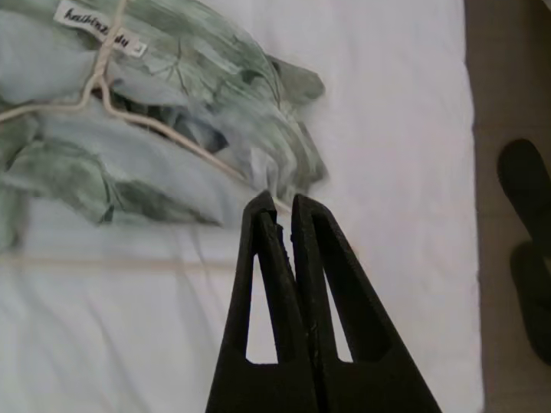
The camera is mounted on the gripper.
Prompt: I want to know how far the surface at 390,185 is from the camera.
Response: About 40 cm.

Prompt: Tell me how far into the scene the surface at 231,170 sits, measured from the camera.
Response: About 33 cm.

Prompt: What depth would a depth sensor at the camera report for the surface at 112,372?
Response: About 34 cm.

Prompt: Of the surface at 549,363 and the surface at 327,4, which sits deeper in the scene?
Response: The surface at 549,363.

Prompt: distance camera the surface at 283,157
Response: About 34 cm.

Prompt: what is distance of the surface at 483,27 to the camera
Response: About 111 cm.

Prompt: Measure the surface at 549,363 to the surface at 390,185, straight line.
Response: About 93 cm.

